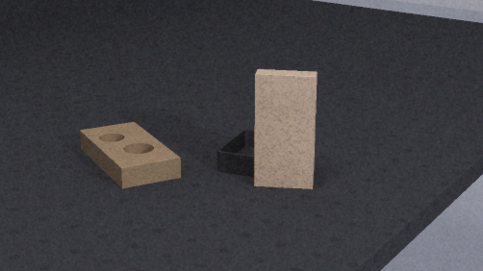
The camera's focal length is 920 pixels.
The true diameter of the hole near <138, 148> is 3.4 cm.
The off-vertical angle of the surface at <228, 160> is 0 degrees.
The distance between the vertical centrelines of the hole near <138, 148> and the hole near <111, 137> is 5.0 cm.
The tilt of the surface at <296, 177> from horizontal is 90 degrees.
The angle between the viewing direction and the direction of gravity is 70 degrees.
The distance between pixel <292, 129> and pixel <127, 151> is 20.2 cm.
